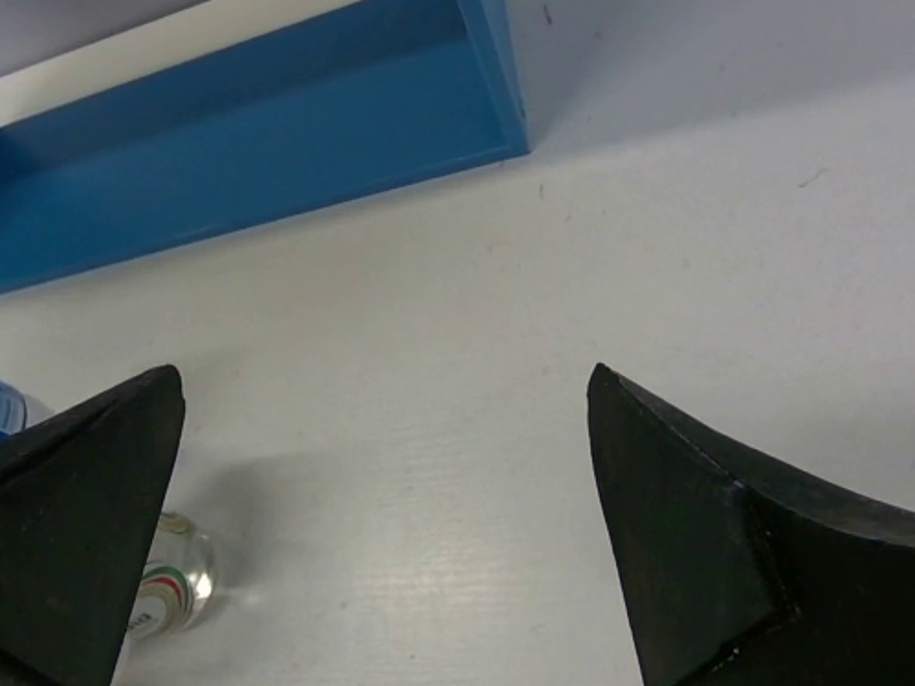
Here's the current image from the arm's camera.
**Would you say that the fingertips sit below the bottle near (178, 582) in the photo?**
no

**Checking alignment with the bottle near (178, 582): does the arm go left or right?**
left

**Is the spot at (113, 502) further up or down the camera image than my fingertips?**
down

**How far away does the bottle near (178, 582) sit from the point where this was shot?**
35.6 cm

